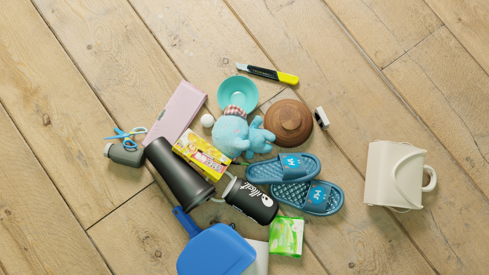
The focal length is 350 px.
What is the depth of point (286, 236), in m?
0.97
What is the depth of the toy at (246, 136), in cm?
98.2
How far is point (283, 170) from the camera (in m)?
0.95
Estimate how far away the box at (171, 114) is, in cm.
103.6
